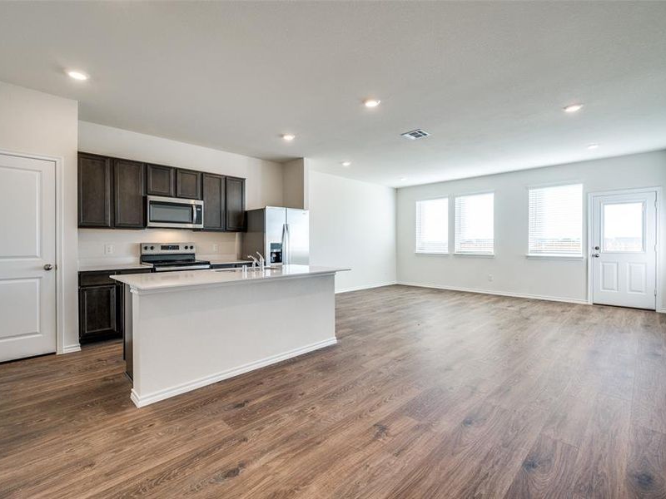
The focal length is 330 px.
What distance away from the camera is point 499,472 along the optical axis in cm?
180

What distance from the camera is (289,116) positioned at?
3965 mm

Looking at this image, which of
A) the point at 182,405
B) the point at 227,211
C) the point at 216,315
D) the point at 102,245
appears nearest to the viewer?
the point at 182,405

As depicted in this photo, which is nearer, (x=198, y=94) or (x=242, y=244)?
(x=198, y=94)

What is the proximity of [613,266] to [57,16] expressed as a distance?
8.19m

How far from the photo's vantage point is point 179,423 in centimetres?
215

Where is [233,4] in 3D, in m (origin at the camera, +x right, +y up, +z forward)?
(-0.64, 1.57, 2.10)

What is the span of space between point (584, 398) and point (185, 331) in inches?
125

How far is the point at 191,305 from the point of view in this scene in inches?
104

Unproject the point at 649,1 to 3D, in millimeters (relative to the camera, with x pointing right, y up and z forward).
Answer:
(1978, 1558, 2184)

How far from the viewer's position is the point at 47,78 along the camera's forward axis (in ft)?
9.80

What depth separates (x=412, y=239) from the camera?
29.4 feet

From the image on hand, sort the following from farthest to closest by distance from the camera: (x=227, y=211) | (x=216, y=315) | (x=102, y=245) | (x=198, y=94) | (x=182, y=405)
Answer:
1. (x=227, y=211)
2. (x=102, y=245)
3. (x=198, y=94)
4. (x=216, y=315)
5. (x=182, y=405)

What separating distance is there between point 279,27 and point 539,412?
10.8 feet

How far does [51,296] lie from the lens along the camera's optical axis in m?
3.35

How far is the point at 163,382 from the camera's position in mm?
2492

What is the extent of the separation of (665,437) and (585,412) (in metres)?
0.39

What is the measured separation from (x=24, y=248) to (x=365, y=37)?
3753 millimetres

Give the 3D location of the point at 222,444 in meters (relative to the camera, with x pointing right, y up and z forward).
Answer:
(-0.66, -1.16, 1.95)

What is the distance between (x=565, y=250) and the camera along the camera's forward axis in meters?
6.70

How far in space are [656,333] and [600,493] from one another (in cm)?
400
